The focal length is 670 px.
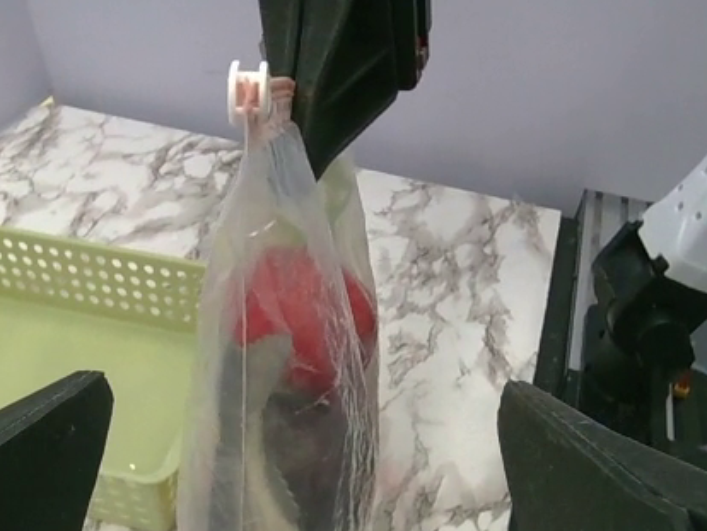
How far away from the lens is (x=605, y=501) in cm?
9.1

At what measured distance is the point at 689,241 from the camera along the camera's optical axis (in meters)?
0.456

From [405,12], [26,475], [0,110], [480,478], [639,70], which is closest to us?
[26,475]

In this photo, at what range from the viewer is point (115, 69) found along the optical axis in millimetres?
910

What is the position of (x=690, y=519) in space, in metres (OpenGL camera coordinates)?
(0.038, -0.029, -0.074)

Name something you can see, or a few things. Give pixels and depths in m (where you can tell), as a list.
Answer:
- white slider (248, 87): 0.164 m
- bag (282, 478)

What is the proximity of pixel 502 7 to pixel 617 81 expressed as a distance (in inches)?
5.72

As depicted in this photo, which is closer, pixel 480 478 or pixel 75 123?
pixel 480 478

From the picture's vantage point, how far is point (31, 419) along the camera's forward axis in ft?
0.360

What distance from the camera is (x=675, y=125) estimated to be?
0.747 m

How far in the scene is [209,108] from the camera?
35.53 inches

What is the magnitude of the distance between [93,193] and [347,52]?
0.577 metres

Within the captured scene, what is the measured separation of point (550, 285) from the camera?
690mm

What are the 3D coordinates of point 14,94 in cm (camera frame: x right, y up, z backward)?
(-45.6, 22.9, -89.4)

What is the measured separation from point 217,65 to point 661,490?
85.3 cm

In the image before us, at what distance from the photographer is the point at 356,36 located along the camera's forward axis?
10.98 inches

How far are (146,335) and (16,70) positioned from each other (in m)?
0.510

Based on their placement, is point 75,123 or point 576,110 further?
point 75,123
